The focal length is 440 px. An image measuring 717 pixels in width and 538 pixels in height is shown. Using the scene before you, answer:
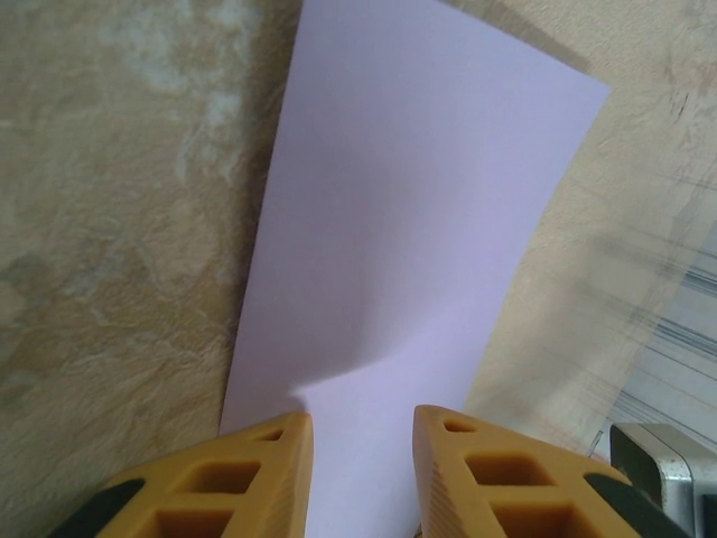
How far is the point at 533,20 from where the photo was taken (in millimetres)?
88

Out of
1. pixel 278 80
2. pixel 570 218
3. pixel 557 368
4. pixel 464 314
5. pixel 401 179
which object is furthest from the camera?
pixel 557 368

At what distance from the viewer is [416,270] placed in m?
0.10

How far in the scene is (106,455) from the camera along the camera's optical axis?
0.206 ft

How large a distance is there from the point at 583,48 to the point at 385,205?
0.07m

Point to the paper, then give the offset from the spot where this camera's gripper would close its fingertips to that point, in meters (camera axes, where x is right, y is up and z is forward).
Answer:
(415, 224), offset (0.011, 0.043, -0.006)

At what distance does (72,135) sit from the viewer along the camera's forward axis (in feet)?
0.14

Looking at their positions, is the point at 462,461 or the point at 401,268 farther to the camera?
the point at 401,268

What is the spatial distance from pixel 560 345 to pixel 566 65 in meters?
0.16

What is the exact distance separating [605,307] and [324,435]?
22.3cm

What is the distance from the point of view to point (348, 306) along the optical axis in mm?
85

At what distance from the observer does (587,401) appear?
379 millimetres

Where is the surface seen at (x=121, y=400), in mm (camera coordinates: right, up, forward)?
(-32, -19, 60)

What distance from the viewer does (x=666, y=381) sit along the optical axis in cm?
56.0

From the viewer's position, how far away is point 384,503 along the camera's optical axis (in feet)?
0.49

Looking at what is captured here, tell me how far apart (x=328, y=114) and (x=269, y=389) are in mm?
49

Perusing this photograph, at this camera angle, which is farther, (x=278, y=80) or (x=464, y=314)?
(x=464, y=314)

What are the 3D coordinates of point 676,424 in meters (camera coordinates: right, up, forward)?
(0.417, -0.204, 0.559)
